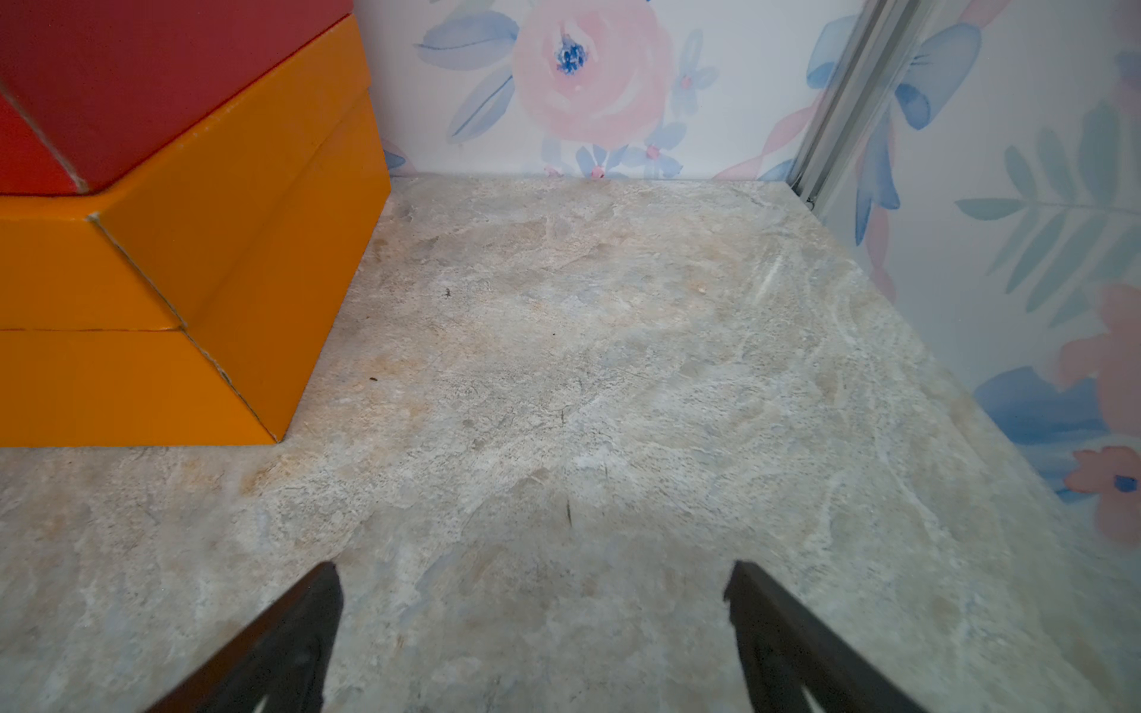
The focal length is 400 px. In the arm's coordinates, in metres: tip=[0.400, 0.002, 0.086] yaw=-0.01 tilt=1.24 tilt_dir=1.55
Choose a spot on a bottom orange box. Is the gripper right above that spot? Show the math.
Bottom orange box: pixel (93, 387)
Going straight down, the gripper lands at: (542, 653)
Error right in the image ≈ -0.182 m
Error up in the image ≈ 0.071 m
Image right, in the arm's axes = (cos(yaw), sin(yaw)) = (cos(-0.01), sin(-0.01)) = (1.000, -0.010)
Image up, in the arm's axes = (-sin(yaw), cos(yaw)) = (0.010, 1.000)
Move = error right × image right + error up × image up = -0.182 × (1.000, -0.010) + 0.071 × (0.010, 1.000) = (-0.181, 0.073) m
Target = tip + move = (0.400, 0.002) + (-0.181, 0.073) = (0.219, 0.075) m
Distance to move = √((-0.181)² + 0.073²) = 0.195 m
Lined up (within 0.02 m)? 0.195 ≥ 0.02, so no
